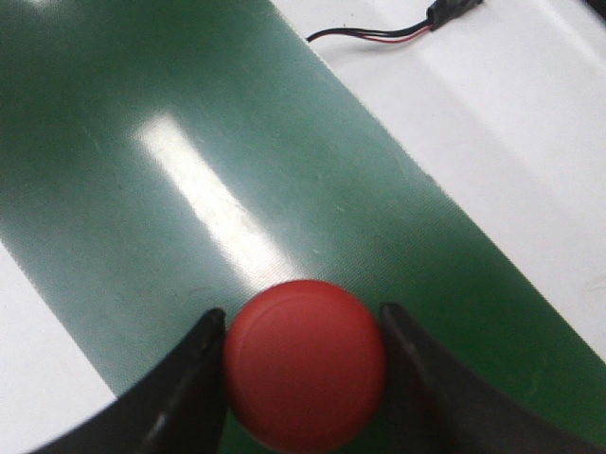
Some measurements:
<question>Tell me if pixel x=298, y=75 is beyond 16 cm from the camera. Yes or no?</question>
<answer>Yes</answer>
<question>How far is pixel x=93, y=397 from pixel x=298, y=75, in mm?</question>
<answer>roughly 190 mm</answer>
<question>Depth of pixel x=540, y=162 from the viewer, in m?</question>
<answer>Looks like 0.269 m.</answer>
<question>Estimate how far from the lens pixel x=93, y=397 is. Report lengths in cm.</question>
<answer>Depth: 24.0 cm.</answer>
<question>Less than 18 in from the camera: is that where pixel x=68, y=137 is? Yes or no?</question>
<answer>Yes</answer>
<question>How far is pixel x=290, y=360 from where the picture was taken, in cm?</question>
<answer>10.0 cm from the camera.</answer>
